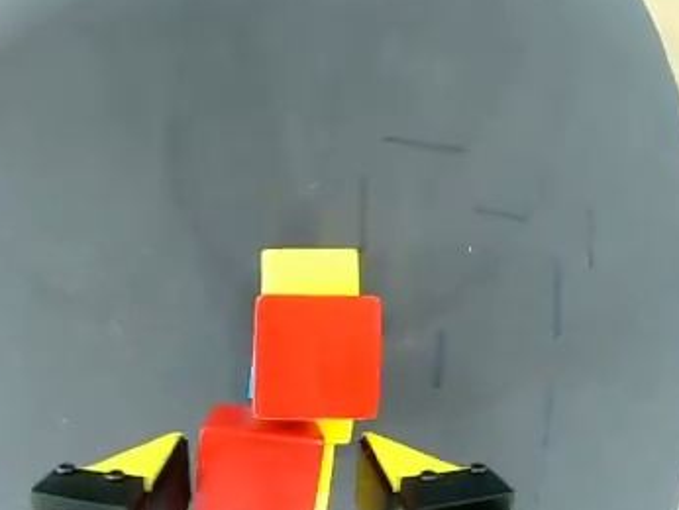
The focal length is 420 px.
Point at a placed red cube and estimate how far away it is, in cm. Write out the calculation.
Pixel: (316, 344)
Edge pixels: (254, 357), (381, 357)
Size in the image = 381 − 254 = 127 px
Real size ≈ 2.9 cm
Depth = focal length × real size / size in the image = 420 × 2.9 / 127 = 9.6 cm
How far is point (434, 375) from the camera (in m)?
0.212
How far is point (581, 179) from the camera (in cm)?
22.2
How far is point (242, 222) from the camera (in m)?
0.216
